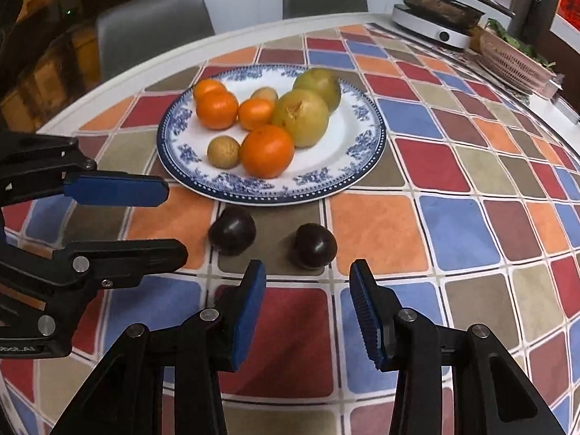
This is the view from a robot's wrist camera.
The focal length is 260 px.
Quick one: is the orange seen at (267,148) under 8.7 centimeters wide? yes
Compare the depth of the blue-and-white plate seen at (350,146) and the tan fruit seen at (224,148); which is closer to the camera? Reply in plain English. I'd say the tan fruit.
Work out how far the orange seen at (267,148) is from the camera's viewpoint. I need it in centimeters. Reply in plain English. Approximately 17.4 centimeters.
